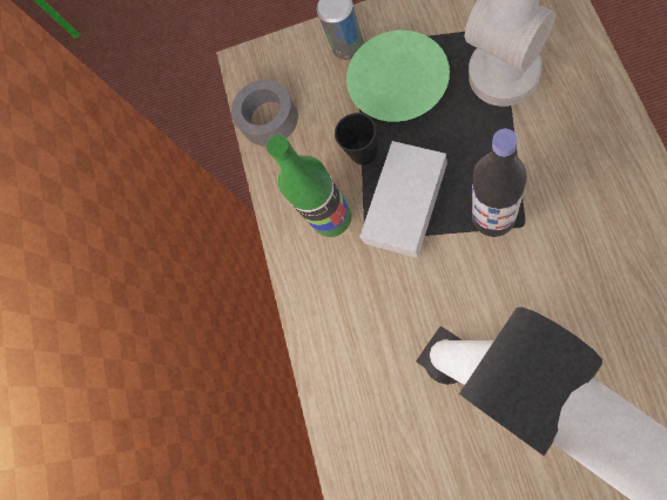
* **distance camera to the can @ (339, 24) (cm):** 98.6
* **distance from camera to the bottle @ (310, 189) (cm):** 81.5
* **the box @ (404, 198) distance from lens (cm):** 94.1
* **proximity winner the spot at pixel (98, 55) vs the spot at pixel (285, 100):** spot at pixel (285, 100)
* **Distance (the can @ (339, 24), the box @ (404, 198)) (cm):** 33.8
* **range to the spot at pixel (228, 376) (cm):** 131.5
